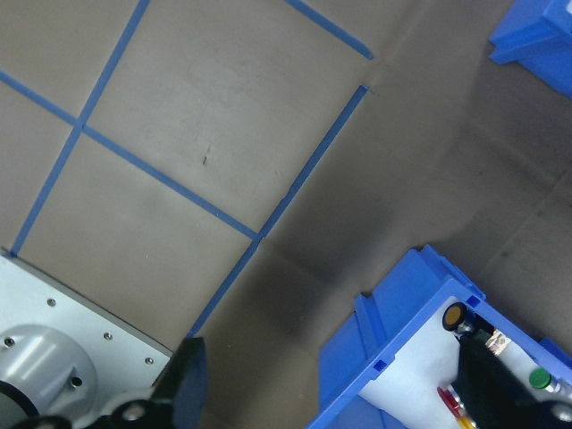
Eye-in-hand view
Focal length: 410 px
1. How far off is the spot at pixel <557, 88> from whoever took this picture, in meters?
about 0.427m
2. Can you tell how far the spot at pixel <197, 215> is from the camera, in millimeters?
about 484mm
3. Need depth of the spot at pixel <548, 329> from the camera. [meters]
about 0.492m
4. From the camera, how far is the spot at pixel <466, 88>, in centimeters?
about 43.6cm
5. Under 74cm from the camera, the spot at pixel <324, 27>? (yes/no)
yes
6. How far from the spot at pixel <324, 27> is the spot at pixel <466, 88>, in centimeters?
about 16.2cm
